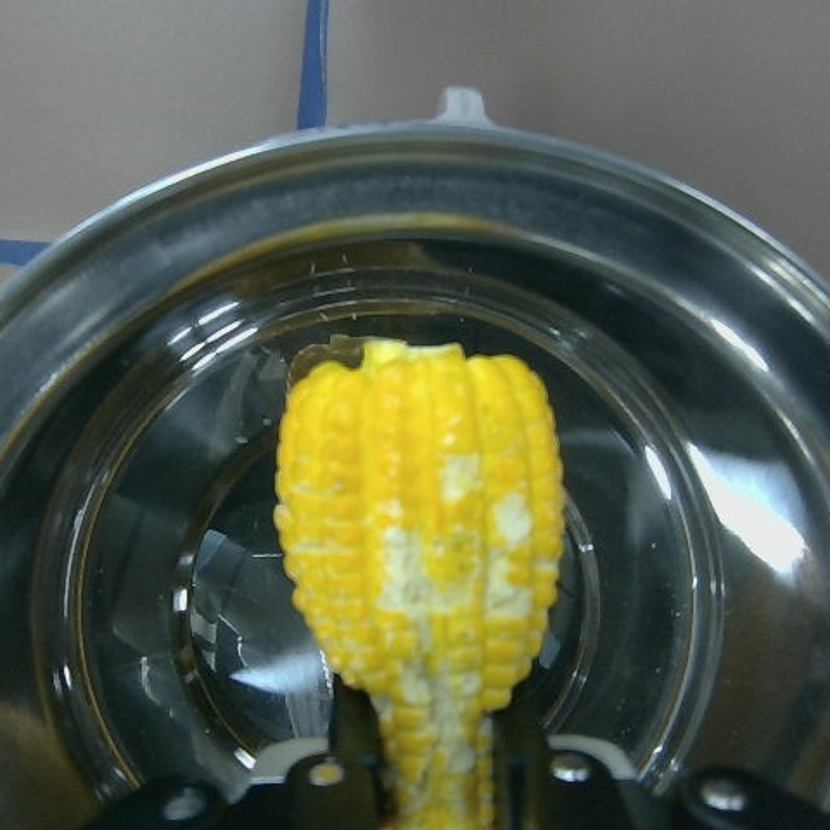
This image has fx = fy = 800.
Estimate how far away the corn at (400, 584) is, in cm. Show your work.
Physical span ≈ 4.5 cm
Edges: (293, 579), (557, 593)
Apparent span = √((557 - 293)² + (593 - 579)²) = 264 px
Depth = focal length · physical span / apparent span = 800 · 4.5 / 264 = 13.6 cm
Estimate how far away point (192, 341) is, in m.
0.19
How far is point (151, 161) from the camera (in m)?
0.29
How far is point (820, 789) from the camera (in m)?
0.19
